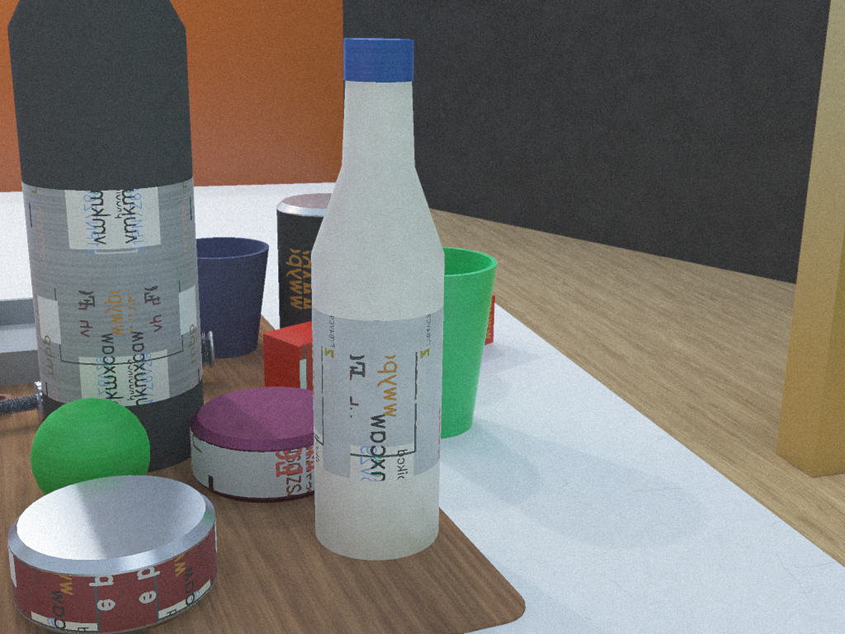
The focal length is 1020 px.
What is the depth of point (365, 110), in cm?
42.9
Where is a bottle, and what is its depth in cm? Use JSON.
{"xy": [377, 324], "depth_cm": 43.9}
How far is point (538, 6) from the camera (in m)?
4.621
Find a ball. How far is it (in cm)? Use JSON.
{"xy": [88, 444], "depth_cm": 48.3}
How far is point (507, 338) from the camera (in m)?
0.804
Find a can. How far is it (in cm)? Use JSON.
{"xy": [256, 445], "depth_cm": 51.3}
